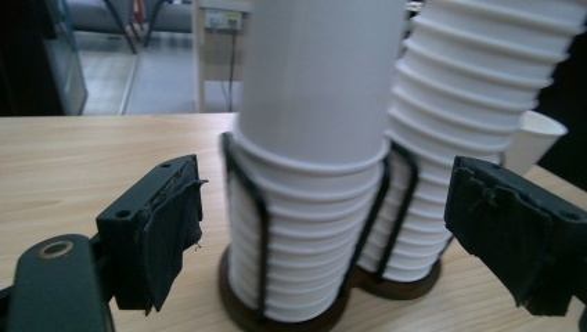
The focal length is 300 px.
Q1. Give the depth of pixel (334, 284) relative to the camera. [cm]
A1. around 20.4 centimeters

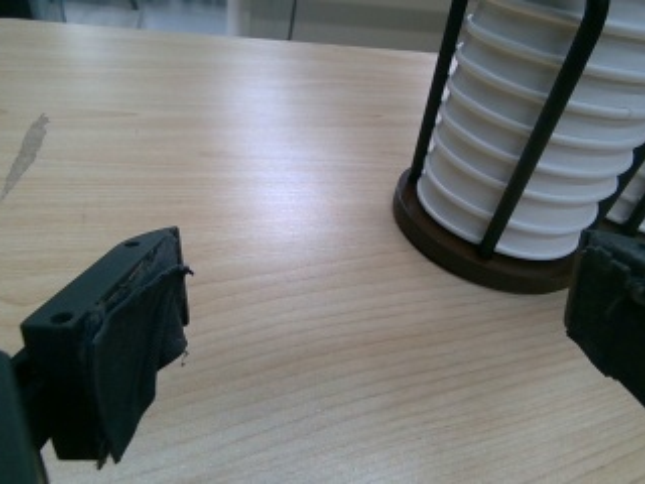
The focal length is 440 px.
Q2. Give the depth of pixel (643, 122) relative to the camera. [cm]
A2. around 16.2 centimeters

